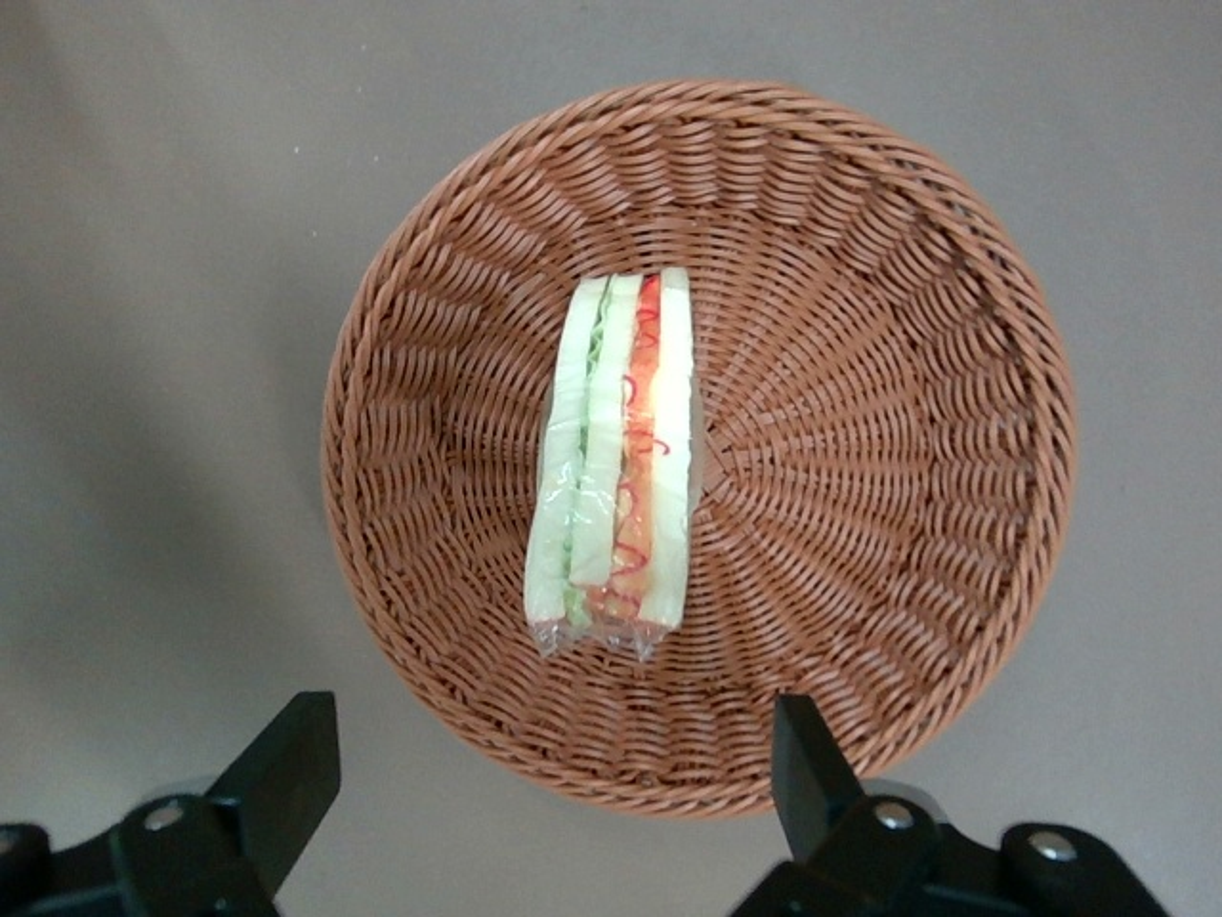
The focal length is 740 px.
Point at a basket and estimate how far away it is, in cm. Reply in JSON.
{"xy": [896, 423], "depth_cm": 31.9}
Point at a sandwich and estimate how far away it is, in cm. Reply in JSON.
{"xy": [615, 459], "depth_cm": 24.6}
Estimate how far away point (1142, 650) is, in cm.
34.7
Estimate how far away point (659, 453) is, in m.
0.248
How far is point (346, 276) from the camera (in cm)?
33.6
